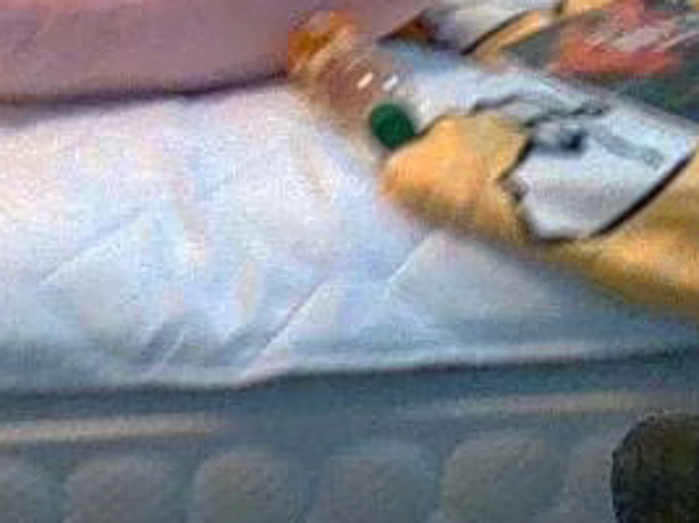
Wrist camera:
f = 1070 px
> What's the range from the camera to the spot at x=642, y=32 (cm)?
73.9cm.
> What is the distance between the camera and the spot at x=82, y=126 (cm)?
67.4cm.
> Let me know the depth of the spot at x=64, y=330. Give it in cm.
51.3cm.
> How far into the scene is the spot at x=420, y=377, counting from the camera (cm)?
53.4cm.
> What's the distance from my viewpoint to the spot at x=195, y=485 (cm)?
52.7cm.
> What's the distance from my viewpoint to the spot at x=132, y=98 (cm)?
72.2cm.
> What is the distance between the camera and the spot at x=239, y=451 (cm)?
52.6cm.
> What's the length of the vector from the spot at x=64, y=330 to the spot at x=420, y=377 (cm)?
17.6cm.
